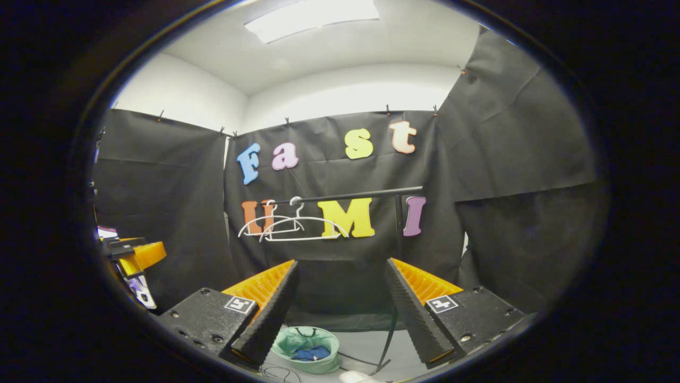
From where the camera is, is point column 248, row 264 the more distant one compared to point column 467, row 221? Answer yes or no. yes
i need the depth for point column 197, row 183 1035 mm
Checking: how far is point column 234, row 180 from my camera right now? 1149 mm
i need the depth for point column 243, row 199 1147 mm
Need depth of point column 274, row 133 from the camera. 1239 mm
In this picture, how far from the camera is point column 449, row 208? 1025 mm
